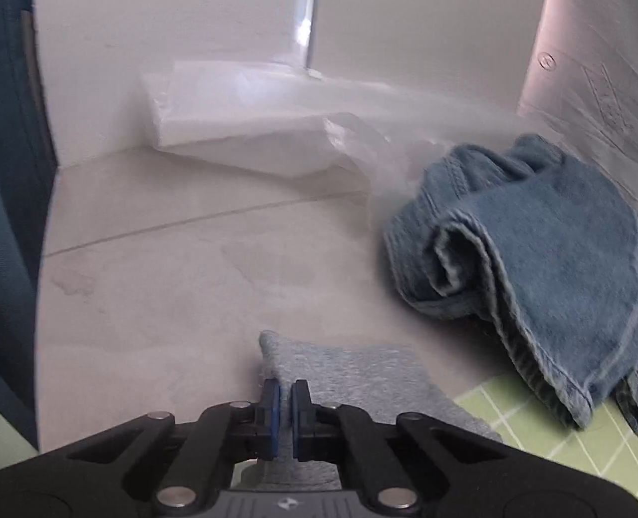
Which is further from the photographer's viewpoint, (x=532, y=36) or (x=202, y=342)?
(x=532, y=36)

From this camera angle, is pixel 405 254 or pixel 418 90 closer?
pixel 405 254

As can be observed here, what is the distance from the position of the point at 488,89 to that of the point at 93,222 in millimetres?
532

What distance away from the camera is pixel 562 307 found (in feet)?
0.629

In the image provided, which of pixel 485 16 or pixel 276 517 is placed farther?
pixel 485 16

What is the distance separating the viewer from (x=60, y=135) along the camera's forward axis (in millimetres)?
305

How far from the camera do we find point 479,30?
406 mm

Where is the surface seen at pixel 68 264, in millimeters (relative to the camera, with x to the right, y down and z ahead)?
(-174, -1, 220)

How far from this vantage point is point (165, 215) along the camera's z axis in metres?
0.274

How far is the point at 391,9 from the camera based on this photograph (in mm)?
352

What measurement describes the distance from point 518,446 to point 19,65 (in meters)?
0.497

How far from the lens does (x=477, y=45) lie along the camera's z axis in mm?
421

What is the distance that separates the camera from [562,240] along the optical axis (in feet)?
0.729

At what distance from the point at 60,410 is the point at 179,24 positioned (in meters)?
0.343

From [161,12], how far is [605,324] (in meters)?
0.435

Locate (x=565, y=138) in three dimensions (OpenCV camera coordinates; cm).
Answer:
(41.6, -21.5, 50.9)

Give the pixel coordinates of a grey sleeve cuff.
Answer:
(347, 376)

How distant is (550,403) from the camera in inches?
7.34

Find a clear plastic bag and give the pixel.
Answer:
(246, 131)
